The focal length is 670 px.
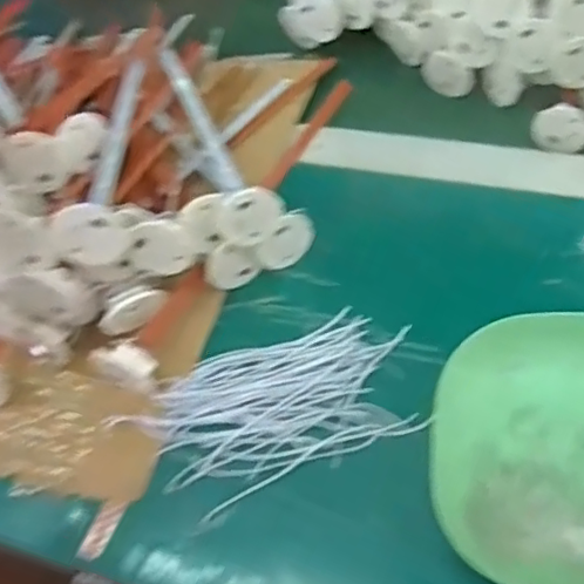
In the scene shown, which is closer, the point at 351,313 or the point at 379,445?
the point at 379,445

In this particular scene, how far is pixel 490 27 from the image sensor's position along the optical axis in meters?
0.46

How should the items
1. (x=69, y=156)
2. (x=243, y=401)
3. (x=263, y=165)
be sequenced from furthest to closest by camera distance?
(x=263, y=165)
(x=69, y=156)
(x=243, y=401)

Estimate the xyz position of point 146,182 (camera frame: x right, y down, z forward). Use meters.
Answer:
(-0.099, -0.076, 0.490)

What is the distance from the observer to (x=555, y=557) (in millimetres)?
304

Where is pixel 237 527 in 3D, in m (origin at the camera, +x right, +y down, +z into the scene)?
(-0.028, 0.127, 0.365)

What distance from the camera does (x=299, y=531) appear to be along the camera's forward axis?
358 millimetres

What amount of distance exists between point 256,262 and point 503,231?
0.17 meters

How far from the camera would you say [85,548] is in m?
0.38

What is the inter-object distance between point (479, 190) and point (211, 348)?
0.692 feet

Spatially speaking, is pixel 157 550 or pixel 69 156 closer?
pixel 157 550

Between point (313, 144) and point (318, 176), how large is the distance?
0.114 feet

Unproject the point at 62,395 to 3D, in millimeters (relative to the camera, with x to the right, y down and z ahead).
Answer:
(-143, 67, 450)

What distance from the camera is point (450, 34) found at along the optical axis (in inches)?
19.61

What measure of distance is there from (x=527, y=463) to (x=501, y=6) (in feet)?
1.02

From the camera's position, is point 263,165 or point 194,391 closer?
point 194,391

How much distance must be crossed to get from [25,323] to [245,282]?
13.2 cm

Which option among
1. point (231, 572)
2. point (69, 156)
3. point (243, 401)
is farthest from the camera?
point (69, 156)

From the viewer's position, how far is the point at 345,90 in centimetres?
54.3

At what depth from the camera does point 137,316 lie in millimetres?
420

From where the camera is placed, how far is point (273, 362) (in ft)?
1.33

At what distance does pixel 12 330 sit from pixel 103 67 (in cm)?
24.2

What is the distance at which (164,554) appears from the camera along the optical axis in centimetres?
36.4
